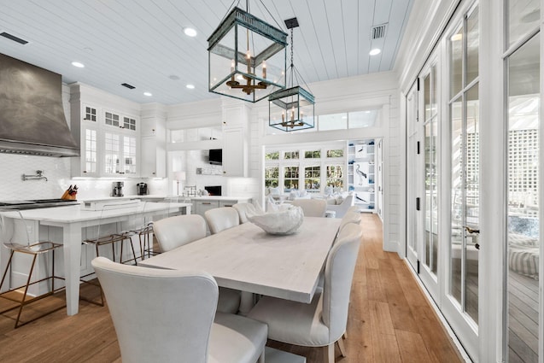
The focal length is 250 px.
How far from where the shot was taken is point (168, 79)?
437 centimetres

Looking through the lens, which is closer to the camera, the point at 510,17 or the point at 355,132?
the point at 510,17

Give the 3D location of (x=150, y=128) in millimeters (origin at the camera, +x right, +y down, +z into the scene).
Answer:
(-2785, -1219, 5774)

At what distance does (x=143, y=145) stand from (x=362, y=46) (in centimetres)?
497

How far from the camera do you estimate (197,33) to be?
303cm

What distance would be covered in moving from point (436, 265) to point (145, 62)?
4540mm

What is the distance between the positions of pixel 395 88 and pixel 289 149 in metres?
6.86

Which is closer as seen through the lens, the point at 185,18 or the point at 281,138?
the point at 185,18

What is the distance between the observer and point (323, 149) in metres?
10.3

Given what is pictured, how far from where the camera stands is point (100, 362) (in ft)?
5.42

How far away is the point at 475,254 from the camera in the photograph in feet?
5.46

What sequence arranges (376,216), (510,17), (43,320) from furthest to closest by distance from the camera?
1. (376,216)
2. (43,320)
3. (510,17)

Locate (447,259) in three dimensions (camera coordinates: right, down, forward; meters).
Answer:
(1.46, 0.65, 2.09)

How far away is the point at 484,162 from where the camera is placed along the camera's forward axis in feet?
4.75

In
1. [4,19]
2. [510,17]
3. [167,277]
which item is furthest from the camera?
[4,19]

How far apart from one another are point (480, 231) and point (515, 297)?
0.37m

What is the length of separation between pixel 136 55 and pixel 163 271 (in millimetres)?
3789

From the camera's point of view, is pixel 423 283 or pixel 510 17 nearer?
pixel 510 17

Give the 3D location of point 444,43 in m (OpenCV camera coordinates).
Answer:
(1.48, -1.19, 2.16)

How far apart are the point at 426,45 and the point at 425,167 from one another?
1257 mm

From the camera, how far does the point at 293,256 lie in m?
1.50

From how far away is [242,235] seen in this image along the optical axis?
2.05 m

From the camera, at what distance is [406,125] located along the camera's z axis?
147 inches
